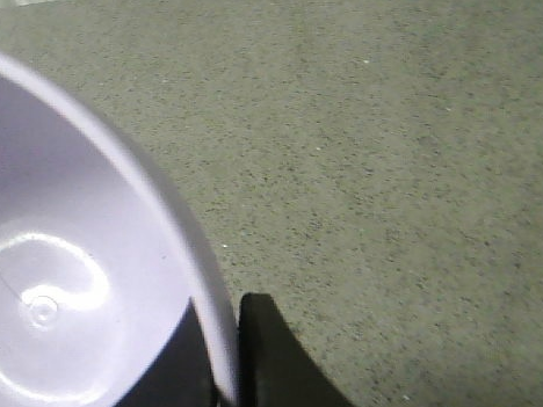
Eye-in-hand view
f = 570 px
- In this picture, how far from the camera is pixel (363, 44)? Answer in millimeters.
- 558 millimeters.
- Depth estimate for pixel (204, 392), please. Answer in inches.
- 3.1 inches.
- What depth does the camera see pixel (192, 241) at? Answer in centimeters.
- 9.7 centimeters.
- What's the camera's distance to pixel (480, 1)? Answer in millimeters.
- 541 millimeters.
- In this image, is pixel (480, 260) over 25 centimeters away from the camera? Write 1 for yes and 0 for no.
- 1
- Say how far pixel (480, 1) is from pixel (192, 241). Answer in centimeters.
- 52.6 centimeters.
